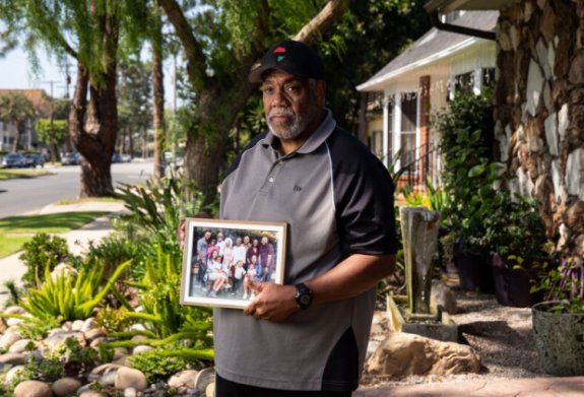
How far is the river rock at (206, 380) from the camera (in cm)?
460.5
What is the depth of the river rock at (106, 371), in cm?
494.1
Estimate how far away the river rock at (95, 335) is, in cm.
568.4
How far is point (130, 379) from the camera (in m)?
4.688
